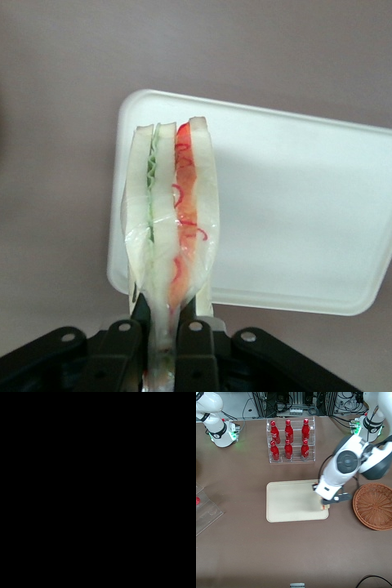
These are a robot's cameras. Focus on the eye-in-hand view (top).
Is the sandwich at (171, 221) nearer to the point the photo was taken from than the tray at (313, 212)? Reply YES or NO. YES.
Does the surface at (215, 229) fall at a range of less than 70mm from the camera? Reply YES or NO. NO.
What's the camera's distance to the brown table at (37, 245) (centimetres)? Approximately 40.8cm.
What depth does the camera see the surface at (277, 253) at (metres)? Approximately 0.432m.
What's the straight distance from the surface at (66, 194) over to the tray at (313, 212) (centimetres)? Approximately 31.6cm.
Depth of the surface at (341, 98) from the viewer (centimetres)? Approximately 37.5cm.
